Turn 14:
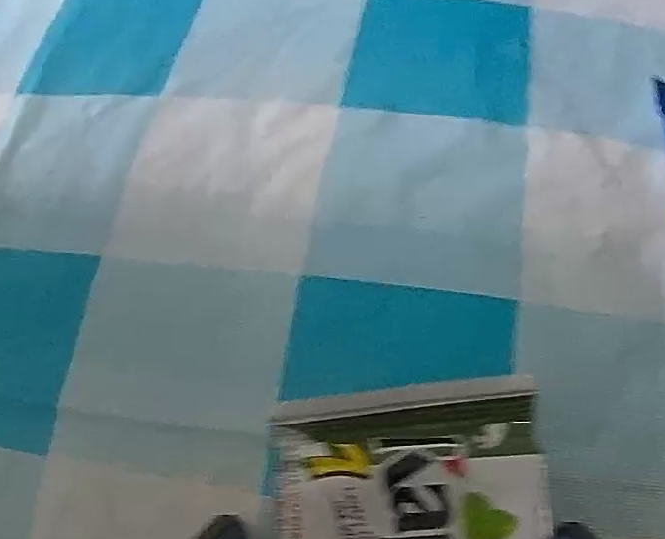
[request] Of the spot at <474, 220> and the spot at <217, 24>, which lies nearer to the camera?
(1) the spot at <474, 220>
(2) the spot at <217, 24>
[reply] 1
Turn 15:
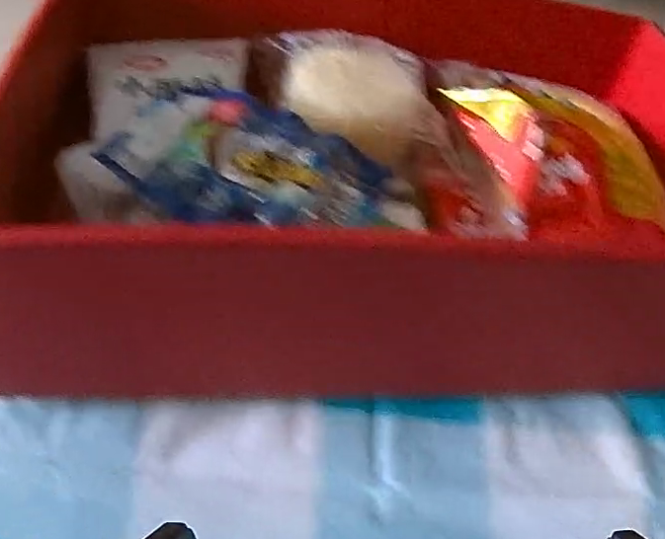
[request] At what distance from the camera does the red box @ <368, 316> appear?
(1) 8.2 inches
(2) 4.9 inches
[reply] 1
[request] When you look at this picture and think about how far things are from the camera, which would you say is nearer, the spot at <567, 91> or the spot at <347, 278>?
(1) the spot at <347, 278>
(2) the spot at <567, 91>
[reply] 1
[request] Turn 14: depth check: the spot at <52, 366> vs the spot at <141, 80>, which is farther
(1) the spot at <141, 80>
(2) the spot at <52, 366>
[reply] 1
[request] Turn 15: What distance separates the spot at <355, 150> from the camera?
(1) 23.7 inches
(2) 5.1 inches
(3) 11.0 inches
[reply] 3
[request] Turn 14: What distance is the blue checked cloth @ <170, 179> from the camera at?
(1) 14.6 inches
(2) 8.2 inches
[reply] 2
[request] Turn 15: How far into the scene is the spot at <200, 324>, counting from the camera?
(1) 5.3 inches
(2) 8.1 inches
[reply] 2
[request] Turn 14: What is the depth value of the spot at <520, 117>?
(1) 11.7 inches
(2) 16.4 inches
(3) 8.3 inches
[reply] 3
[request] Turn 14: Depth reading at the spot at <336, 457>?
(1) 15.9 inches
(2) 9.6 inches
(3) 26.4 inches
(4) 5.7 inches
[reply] 4
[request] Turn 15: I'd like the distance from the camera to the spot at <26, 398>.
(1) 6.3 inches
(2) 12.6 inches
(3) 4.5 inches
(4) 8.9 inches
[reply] 4
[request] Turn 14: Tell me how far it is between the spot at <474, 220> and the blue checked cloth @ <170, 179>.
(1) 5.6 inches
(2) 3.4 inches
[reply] 2
